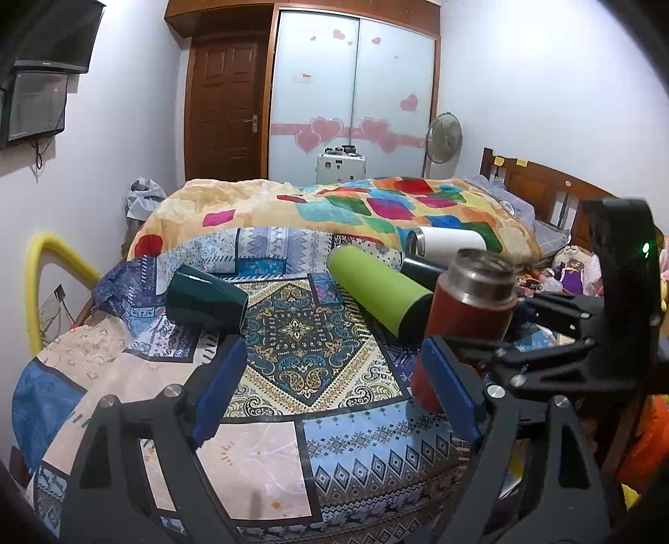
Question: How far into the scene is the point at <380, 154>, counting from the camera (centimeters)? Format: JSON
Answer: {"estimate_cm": 210.8}

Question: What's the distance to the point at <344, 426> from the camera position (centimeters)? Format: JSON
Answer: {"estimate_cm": 18.5}

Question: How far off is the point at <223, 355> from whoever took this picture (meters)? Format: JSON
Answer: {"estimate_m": 0.095}

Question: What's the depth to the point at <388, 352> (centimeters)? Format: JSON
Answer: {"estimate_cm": 26.7}

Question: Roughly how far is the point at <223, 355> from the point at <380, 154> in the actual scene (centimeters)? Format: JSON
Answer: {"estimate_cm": 231.8}

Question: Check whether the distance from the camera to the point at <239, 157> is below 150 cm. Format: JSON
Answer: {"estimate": false}

